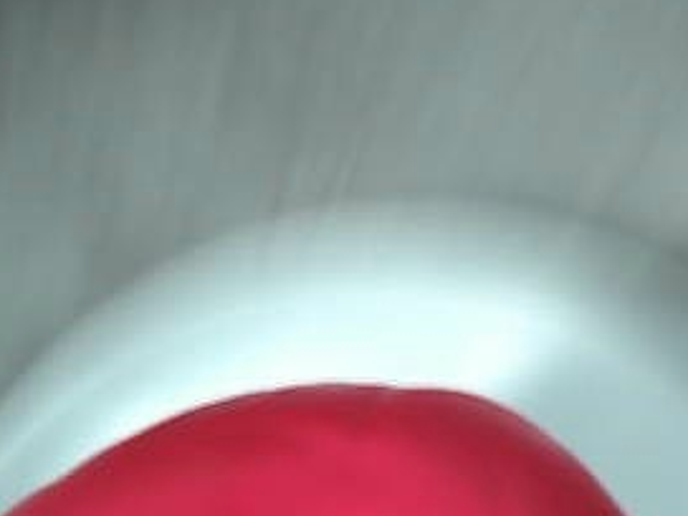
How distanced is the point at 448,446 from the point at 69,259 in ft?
0.481

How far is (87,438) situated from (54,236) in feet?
0.140

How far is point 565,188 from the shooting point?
0.215 meters

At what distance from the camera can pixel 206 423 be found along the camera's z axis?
0.105 m

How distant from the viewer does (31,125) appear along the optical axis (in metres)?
0.235

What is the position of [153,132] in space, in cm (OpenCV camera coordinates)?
(-3.8, -2.5, 23.0)

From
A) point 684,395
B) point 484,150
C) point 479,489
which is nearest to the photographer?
point 479,489

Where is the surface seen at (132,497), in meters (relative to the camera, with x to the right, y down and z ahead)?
(-0.019, 0.021, 0.098)

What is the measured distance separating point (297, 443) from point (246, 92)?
0.139m

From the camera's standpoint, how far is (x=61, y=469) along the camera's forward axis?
215 millimetres

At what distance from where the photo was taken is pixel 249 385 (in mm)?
214

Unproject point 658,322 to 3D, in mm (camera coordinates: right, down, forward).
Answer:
(54, 11, 198)

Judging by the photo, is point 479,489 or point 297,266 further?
point 297,266

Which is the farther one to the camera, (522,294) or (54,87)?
(54,87)

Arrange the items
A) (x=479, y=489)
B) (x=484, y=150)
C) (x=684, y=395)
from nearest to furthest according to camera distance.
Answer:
1. (x=479, y=489)
2. (x=684, y=395)
3. (x=484, y=150)

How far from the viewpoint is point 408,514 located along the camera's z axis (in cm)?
9.2

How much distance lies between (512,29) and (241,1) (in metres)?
0.053

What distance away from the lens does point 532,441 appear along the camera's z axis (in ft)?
0.344

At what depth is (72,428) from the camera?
0.213 meters

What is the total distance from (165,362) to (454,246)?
5.8cm

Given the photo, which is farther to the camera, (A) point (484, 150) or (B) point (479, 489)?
(A) point (484, 150)

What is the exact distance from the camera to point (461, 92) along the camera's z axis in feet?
0.724

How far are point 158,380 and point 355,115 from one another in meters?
0.064
